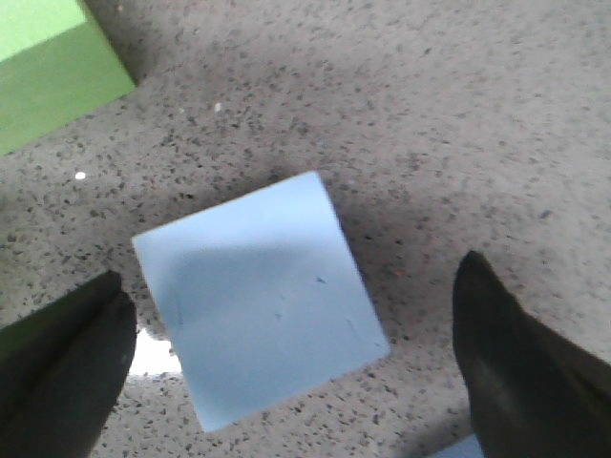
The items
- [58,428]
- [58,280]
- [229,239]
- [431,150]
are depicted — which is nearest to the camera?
[58,428]

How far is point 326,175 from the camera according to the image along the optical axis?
0.20m

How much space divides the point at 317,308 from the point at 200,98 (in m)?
0.11

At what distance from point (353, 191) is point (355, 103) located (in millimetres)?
39

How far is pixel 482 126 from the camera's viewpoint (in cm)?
21.3

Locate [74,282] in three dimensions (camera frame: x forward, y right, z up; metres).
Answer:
(0.186, -0.091, -0.030)

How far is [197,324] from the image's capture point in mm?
134

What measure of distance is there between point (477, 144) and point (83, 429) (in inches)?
7.40

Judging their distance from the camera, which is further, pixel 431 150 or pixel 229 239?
pixel 431 150

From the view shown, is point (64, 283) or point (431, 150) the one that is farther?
point (431, 150)

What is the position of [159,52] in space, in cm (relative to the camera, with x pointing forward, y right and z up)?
(19.6, -6.1, 6.4)

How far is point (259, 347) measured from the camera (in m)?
0.14

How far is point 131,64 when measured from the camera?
0.19 m

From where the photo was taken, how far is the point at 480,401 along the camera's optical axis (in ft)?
0.30

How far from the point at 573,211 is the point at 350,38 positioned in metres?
0.13

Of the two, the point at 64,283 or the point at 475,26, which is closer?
the point at 64,283

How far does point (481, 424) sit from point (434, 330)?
11.7cm

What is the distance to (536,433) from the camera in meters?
0.07

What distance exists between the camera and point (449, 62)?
21.3cm

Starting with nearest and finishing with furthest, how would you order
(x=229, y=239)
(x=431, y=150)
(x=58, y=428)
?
(x=58, y=428) → (x=229, y=239) → (x=431, y=150)

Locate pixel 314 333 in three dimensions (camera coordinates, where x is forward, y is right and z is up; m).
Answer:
(0.138, 0.002, -0.037)

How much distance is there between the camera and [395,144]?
0.21m
